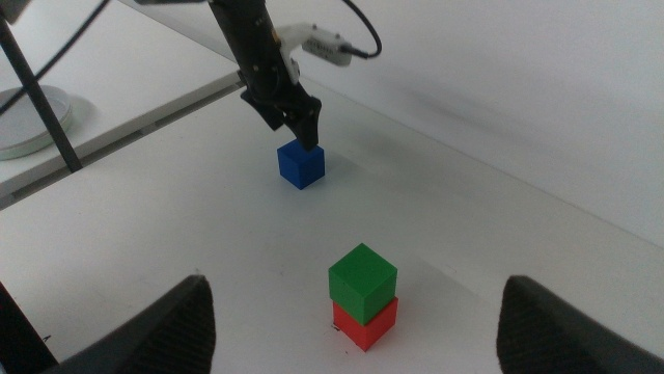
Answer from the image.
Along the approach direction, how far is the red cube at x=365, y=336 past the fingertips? That'd be 306 millimeters.
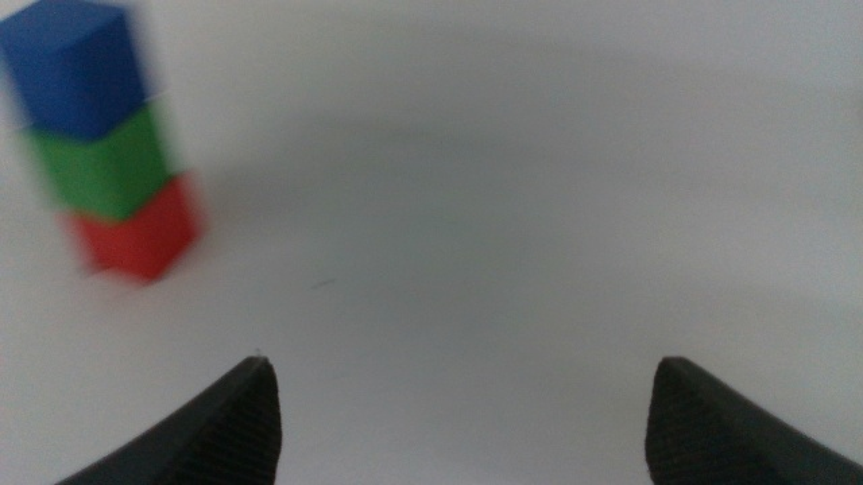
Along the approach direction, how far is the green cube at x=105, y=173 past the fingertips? That'd be 209 millimeters.
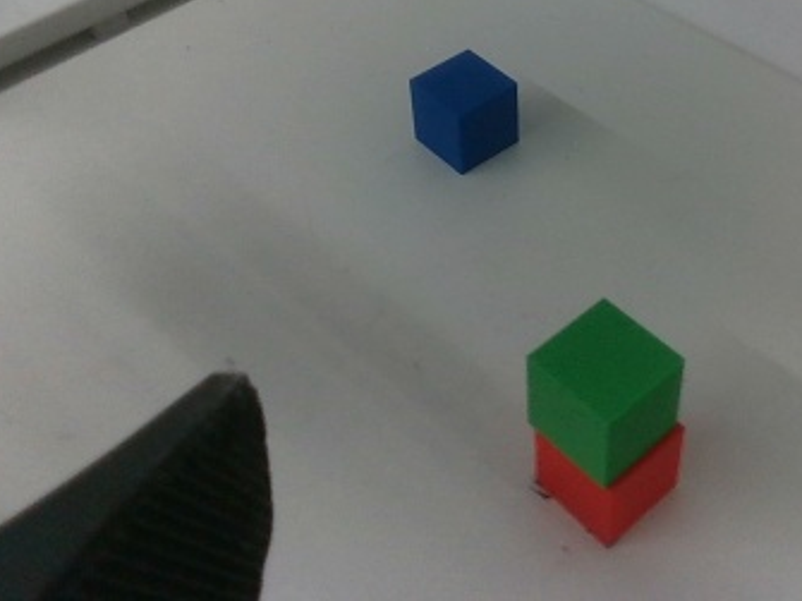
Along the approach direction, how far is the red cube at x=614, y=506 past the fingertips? That'd be 305 millimeters.
